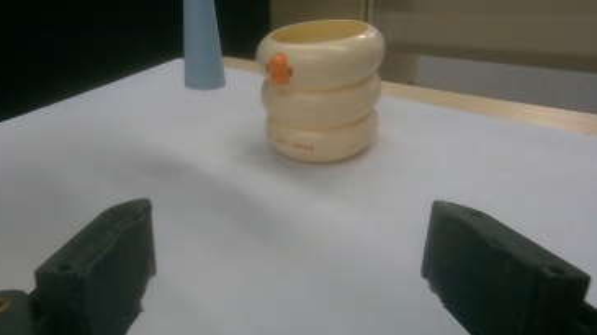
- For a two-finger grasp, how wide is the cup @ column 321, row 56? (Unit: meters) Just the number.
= 0.096
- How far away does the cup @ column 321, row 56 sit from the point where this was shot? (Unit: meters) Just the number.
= 0.256
